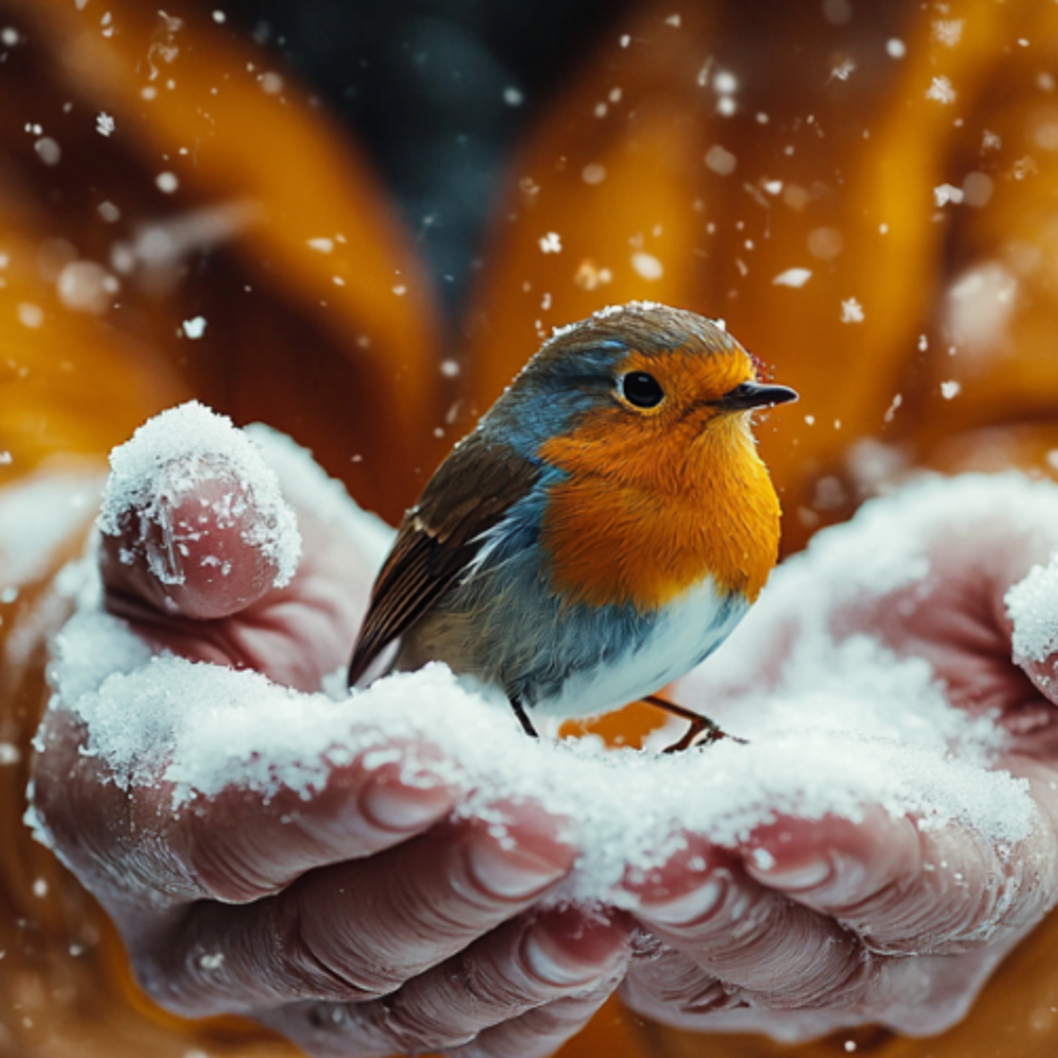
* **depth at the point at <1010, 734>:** 13.5 inches
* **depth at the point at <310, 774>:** 9.1 inches
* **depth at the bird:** 11.2 inches
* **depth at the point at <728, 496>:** 11.4 inches
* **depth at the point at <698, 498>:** 11.3 inches
